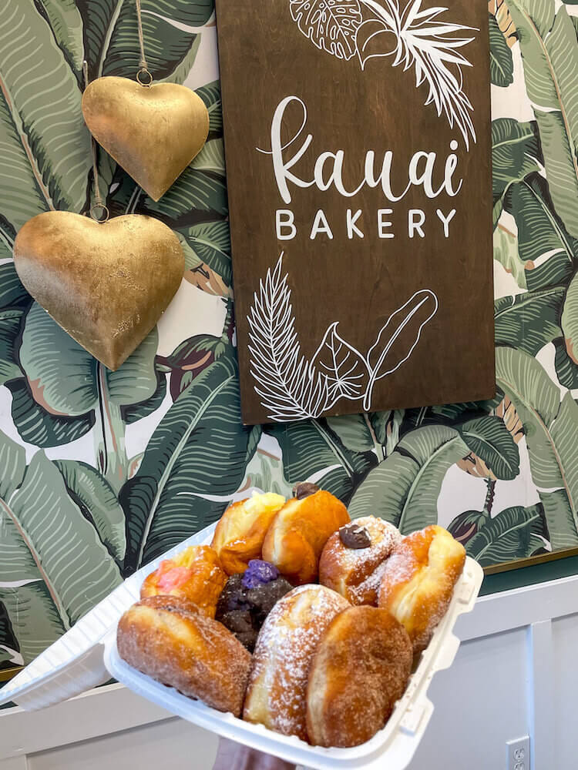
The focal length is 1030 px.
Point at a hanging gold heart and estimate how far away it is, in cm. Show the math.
Position in the image: (100, 277)
Endpoints: (15, 242), (168, 303)
Size in the image = sqrt((168 - 15)**2 + (303 - 242)**2) = 165 px
Actual size ~ 35.0 cm
Depth = focal length * actual size / size in the image = 1030 * 35.0 / 165 = 218.5 cm
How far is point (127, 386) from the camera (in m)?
2.310
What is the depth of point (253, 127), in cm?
233.4
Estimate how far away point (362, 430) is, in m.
2.544
